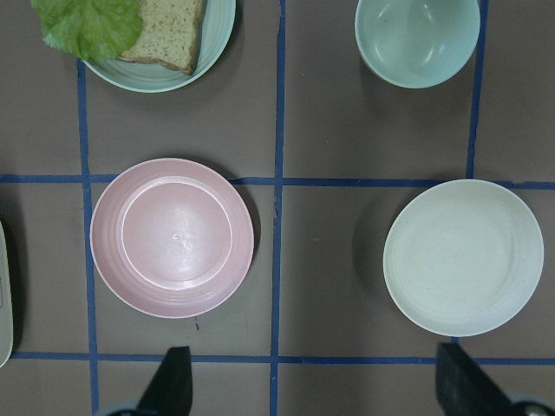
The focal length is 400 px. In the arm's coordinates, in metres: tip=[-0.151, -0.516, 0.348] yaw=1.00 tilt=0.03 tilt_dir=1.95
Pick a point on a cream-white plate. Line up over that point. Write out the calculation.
Cream-white plate: pixel (463, 251)
Spot straight below the gripper: (286, 229)
Offset right in the picture: about 0.226 m
Offset up in the picture: about -0.033 m
Picture right, in the arm's axes = (cos(yaw), sin(yaw)) = (cos(1.00), sin(1.00)) = (0.540, 0.841)
Picture up, in the arm's axes = (-sin(yaw), cos(yaw)) = (-0.841, 0.540)
Move = offset right * picture right + offset up * picture up = 0.226 * (0.540, 0.841) + (-0.033) * (-0.841, 0.540) = (0.150, 0.172) m
Target = tip + move = (-0.151, -0.516) + (0.150, 0.172) = (-0.001, -0.344) m
Distance to move = sqrt(0.150^2 + 0.172^2) = 0.228 m
Lined up to begin with (within 0.02 m)? 0.228 >= 0.02, so no
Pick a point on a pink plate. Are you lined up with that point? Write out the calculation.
Pink plate: pixel (172, 238)
Spot straight below the gripper: (286, 229)
Offset right in the picture: about -0.148 m
Offset up in the picture: about -0.008 m
Picture right, in the arm's axes = (cos(yaw), sin(yaw)) = (cos(1.00), sin(1.00)) = (0.540, 0.841)
Picture up, in the arm's axes = (-sin(yaw), cos(yaw)) = (-0.841, 0.540)
Move = offset right * picture right + offset up * picture up = -0.148 * (0.540, 0.841) + (-0.008) * (-0.841, 0.540) = (-0.073, -0.129) m
Target = tip + move = (-0.151, -0.516) + (-0.073, -0.129) = (-0.224, -0.645) m
Distance to move = sqrt((-0.073)^2 + (-0.129)^2) = 0.148 m
Lined up (within 0.02 m)? 0.148 >= 0.02, so no
